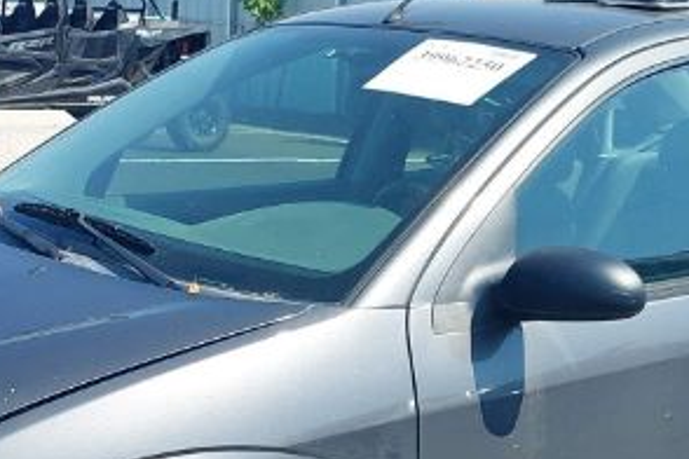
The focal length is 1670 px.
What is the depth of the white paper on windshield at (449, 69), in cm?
383.0
